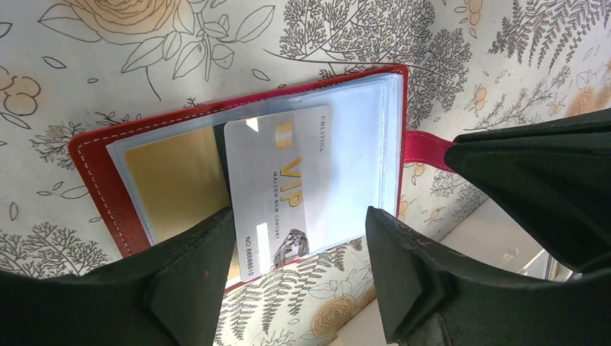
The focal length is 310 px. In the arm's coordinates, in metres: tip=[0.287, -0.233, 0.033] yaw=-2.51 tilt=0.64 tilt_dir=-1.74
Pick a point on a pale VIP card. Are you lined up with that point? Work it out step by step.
Pale VIP card: pixel (277, 143)
Where the gripper would land, going straight down: (289, 201)
Error right in the image ~ -0.006 m
Error up in the image ~ 0.033 m
Image right, in the arm's axes = (cos(yaw), sin(yaw)) = (cos(-2.51), sin(-2.51)) = (-0.807, -0.590)
Image up, in the arm's axes = (-sin(yaw), cos(yaw)) = (0.590, -0.807)
Move = error right * image right + error up * image up = -0.006 * (-0.807, -0.590) + 0.033 * (0.590, -0.807) = (0.024, -0.023) m
New position = tip + move = (0.287, -0.233) + (0.024, -0.023) = (0.311, -0.256) m
Length of the move = sqrt(0.024**2 + (-0.023)**2) = 0.033 m
Lined up (within 0.02 m)? 0.033 >= 0.02, so no
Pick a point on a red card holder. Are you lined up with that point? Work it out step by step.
Red card holder: pixel (423, 147)
Where the gripper would land, going straight down: (289, 201)
Error right in the image ~ 0.084 m
Error up in the image ~ 0.018 m
Image right, in the arm's axes = (cos(yaw), sin(yaw)) = (cos(-2.51), sin(-2.51)) = (-0.807, -0.590)
Image up, in the arm's axes = (-sin(yaw), cos(yaw)) = (0.590, -0.807)
Move = error right * image right + error up * image up = 0.084 * (-0.807, -0.590) + 0.018 * (0.590, -0.807) = (-0.057, -0.064) m
New position = tip + move = (0.287, -0.233) + (-0.057, -0.064) = (0.230, -0.297) m
Length of the move = sqrt((-0.057)**2 + (-0.064)**2) = 0.086 m
Lined up (within 0.02 m)? 0.086 >= 0.02, so no
